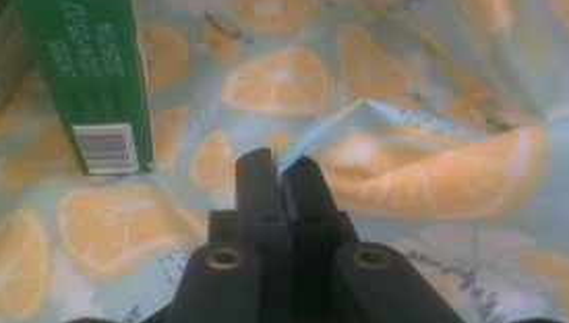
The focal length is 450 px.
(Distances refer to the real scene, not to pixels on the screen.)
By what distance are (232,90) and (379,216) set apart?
0.306ft

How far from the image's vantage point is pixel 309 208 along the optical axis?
89 millimetres

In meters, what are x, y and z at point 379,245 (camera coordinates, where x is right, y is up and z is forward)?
(0.016, -0.014, 0.078)

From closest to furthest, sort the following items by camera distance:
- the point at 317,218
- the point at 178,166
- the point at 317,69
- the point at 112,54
1. the point at 317,218
2. the point at 112,54
3. the point at 178,166
4. the point at 317,69

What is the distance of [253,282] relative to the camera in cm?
6.7

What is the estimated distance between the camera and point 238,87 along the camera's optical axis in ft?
0.717

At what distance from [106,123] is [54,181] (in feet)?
0.160

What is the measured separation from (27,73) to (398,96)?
0.180 meters

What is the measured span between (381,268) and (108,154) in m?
0.133

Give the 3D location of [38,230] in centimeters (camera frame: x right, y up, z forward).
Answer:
(-9.9, -2.8, 17.1)

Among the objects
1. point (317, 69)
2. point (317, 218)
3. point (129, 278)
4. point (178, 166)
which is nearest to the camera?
point (317, 218)

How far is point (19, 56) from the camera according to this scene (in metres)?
0.190

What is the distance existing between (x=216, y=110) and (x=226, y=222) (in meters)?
0.129

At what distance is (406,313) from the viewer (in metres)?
0.063

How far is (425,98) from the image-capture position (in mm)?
232

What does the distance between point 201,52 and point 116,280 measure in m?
0.119

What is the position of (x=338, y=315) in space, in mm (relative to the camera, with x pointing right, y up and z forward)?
(9, -27, 79)

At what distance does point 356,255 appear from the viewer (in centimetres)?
7.5

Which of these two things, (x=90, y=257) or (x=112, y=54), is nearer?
(x=112, y=54)

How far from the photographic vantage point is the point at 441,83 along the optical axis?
0.235m

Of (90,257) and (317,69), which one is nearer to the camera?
(90,257)

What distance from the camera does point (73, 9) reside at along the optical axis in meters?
0.111
